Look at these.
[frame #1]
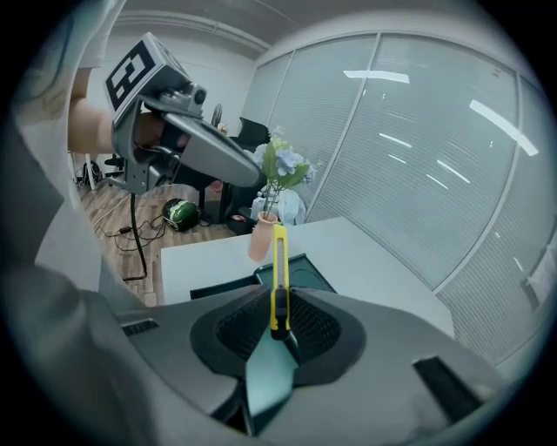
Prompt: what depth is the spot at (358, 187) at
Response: 810 mm

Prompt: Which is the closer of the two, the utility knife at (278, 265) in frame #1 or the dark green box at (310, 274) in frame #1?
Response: The utility knife

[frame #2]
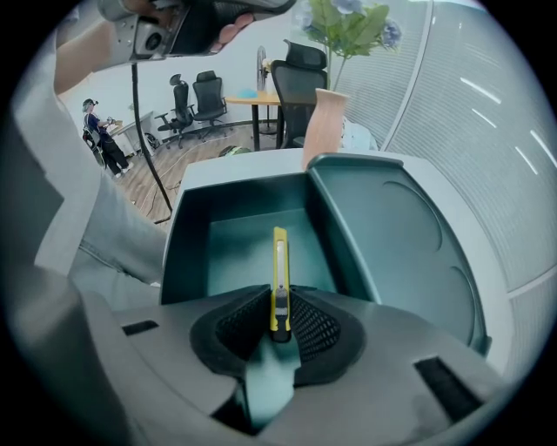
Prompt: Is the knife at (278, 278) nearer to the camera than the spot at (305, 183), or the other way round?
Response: The knife at (278, 278)

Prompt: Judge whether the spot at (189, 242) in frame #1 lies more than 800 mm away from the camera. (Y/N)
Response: Y

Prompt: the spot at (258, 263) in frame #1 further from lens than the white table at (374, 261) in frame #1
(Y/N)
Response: N

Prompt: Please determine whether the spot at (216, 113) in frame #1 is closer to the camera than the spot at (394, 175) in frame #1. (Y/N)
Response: N

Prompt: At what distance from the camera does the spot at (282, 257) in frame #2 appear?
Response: 121 mm

